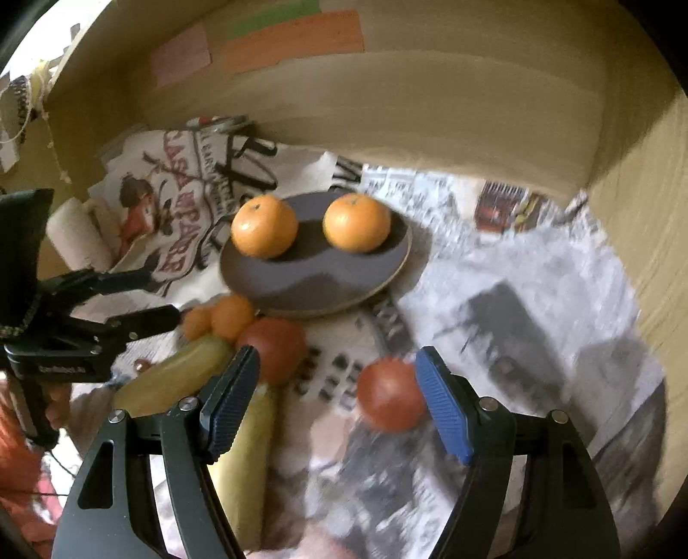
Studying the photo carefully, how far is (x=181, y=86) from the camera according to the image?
30.3 centimetres

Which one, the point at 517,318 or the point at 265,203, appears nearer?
the point at 517,318

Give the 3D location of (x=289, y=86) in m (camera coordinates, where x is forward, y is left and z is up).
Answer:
(0.285, 0.065, 0.272)

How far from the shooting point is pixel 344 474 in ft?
0.420

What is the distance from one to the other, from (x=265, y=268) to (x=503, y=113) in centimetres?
33.1

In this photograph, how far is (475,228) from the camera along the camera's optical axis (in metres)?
0.281

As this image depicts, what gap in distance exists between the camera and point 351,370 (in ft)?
0.595

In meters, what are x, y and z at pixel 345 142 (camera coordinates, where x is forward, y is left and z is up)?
(0.330, -0.013, 0.197)

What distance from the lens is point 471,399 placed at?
7.3cm

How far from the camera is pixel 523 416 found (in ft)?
0.204

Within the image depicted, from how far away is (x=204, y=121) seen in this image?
1.094ft

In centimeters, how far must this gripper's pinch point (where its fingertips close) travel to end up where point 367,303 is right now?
9.7

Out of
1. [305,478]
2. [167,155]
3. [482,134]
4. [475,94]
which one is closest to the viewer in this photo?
[305,478]

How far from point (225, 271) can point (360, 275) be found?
129mm

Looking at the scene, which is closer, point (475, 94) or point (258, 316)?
point (258, 316)

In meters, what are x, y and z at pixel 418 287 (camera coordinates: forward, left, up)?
(0.225, -0.071, -0.002)

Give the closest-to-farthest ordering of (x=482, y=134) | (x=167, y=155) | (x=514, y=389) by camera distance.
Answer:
(x=514, y=389) < (x=482, y=134) < (x=167, y=155)

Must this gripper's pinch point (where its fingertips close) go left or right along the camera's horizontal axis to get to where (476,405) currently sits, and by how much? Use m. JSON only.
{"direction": "right", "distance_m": 0.043}

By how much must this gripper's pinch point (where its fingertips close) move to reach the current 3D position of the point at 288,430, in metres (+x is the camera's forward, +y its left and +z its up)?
(0.024, 0.032, -0.058)

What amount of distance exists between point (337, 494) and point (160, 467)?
13.1 centimetres

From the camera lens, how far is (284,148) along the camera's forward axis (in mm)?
298

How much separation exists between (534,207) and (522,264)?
120 mm

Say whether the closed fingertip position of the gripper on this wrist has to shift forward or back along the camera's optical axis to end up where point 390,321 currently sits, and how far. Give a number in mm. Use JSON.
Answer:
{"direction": "forward", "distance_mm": 76}

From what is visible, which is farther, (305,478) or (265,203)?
(265,203)

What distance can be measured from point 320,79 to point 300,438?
1.257 feet

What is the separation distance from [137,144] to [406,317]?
1.423ft

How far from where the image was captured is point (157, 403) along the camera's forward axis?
0.451 ft
